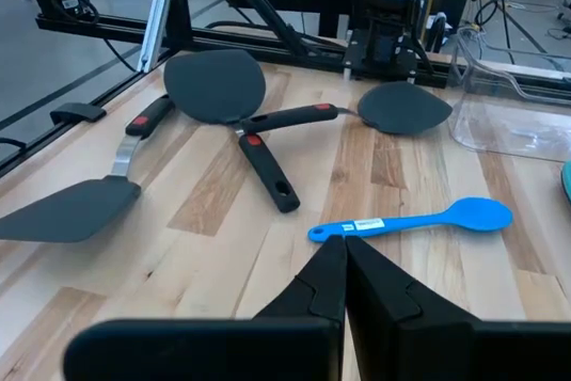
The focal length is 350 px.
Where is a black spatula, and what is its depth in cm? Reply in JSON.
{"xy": [66, 217], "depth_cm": 26.9}
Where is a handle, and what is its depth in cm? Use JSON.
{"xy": [253, 146], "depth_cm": 37.6}
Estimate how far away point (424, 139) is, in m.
0.46
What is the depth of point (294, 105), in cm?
50.2
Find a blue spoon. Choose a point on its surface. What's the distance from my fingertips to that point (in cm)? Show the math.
Where the fingertips would meet: pixel (346, 250), depth ≈ 10.9 cm
Blue spoon: pixel (480, 215), depth ≈ 33.6 cm
Ahead = object depth − fingertip depth = 33.6 − 10.9 = 22.7 cm
Right of the fingertips ≈ 15.2 cm
Down from the fingertips ≈ 0.5 cm
Straight-line distance = √(ahead² + right² + down²) = √(22.7² + 15.2² + 0.5²) = 27.3 cm
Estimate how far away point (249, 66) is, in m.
0.47
